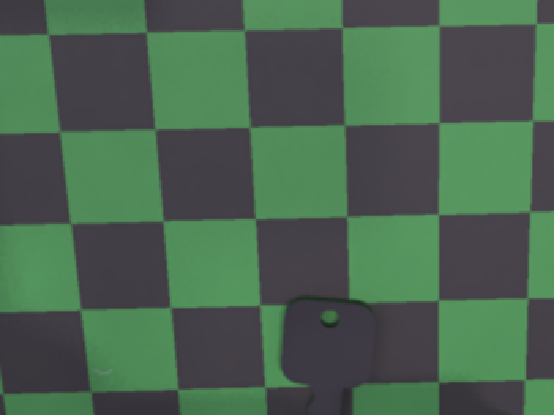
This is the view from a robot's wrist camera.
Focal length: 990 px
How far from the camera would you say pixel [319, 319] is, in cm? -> 20.6
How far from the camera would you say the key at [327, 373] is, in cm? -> 20.9
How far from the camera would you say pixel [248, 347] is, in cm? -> 21.2
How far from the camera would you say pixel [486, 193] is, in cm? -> 20.0
